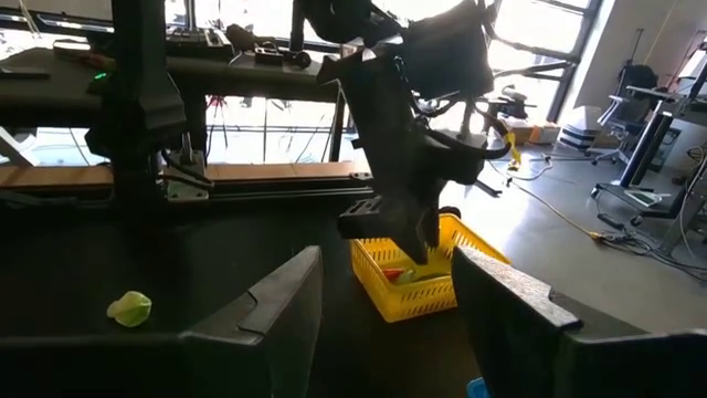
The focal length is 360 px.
Please report the distance between the lens and the spot at pixel (283, 359).
=> roughly 2.6 inches
How far back from the lens is the spot at pixel (333, 22)?
=> roughly 11.4 inches
Check the photo: how much farther is the spot at pixel (591, 79) than the spot at pixel (401, 90)?
=> roughly 176.2 inches
distance from camera to the spot at pixel (474, 135)?
=> roughly 12.9 inches
